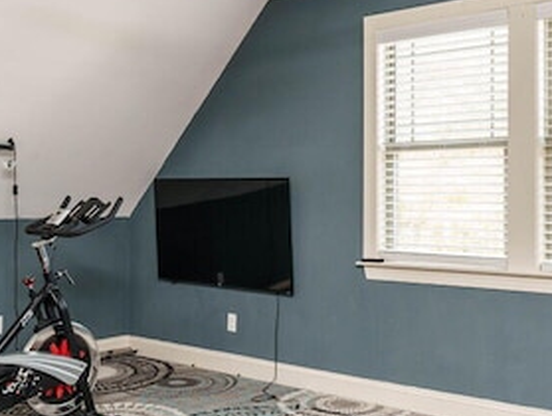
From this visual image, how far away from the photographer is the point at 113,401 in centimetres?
461

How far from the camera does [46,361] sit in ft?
12.6

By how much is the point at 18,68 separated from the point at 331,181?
1961 mm

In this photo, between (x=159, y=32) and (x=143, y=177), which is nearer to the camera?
(x=159, y=32)

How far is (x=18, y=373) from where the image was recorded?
3.84 metres

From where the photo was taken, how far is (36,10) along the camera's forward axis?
4165mm

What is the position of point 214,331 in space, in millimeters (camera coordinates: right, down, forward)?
(-433, 869, 5518)

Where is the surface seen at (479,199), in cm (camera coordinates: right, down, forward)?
(111, -5, 425)

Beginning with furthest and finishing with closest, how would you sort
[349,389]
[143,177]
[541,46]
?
[143,177]
[349,389]
[541,46]

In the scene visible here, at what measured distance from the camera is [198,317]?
5.63 m

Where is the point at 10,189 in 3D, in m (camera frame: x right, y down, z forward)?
(-1.79, -0.13, 5.25)

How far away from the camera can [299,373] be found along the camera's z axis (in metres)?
4.96

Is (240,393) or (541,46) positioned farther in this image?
(240,393)

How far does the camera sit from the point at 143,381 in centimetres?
510

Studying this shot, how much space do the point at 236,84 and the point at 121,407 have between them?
2267 mm

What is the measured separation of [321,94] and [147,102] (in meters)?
1.22

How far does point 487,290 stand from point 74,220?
88.8 inches

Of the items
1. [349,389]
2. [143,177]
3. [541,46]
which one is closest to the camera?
[541,46]

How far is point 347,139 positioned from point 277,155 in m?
0.57

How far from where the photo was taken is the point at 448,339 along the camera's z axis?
4.32m

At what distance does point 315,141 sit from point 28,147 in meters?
1.85

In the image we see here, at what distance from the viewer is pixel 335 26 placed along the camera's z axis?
15.8 ft

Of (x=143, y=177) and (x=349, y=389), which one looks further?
(x=143, y=177)
